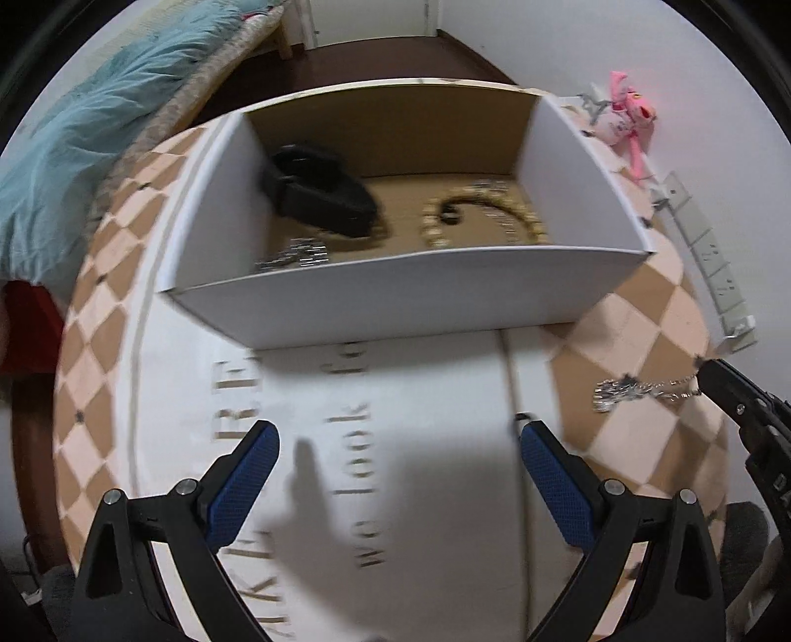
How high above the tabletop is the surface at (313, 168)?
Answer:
2.5cm
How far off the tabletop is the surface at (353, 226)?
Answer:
1.7cm
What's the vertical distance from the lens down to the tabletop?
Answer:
13.8cm
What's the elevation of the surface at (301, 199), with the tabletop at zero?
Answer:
3.5cm
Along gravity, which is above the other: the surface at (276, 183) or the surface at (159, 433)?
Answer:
the surface at (276, 183)
